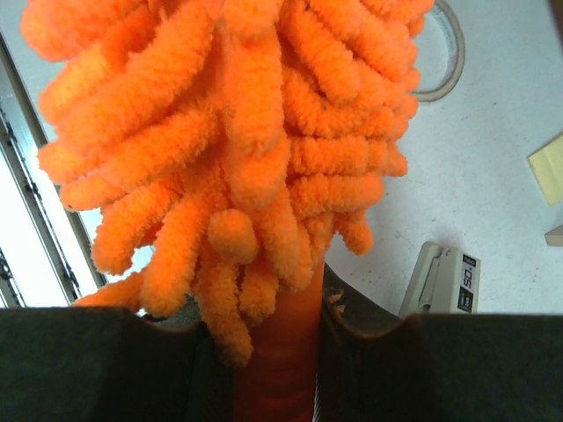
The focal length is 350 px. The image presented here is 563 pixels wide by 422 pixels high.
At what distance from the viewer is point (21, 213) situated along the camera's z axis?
0.206m

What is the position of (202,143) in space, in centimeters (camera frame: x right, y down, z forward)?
(-1.4, -1.3, 6.4)

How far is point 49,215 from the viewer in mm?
210

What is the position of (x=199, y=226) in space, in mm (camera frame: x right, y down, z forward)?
(-16, 2, 69)

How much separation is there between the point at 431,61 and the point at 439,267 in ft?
0.553

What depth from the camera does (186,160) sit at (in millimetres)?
65

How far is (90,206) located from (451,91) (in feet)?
0.999

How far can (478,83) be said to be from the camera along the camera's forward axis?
0.979 feet

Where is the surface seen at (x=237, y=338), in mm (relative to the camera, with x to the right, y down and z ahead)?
(-9, 25, 71)

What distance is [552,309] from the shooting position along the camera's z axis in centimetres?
31.4

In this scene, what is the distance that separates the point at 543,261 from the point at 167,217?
14.10 inches

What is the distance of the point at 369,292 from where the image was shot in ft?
0.868

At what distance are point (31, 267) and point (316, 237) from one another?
0.202m

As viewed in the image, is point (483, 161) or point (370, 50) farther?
point (483, 161)

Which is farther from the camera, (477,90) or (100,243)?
(477,90)

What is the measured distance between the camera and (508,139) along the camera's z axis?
305 mm

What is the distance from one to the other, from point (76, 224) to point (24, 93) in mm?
84

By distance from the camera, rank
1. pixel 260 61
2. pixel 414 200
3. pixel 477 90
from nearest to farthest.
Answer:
pixel 260 61 < pixel 414 200 < pixel 477 90

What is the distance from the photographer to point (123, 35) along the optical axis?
62 millimetres

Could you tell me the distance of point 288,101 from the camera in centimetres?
6.7

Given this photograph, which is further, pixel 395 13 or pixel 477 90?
pixel 477 90

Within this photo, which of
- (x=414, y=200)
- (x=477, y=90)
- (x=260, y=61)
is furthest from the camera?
(x=477, y=90)
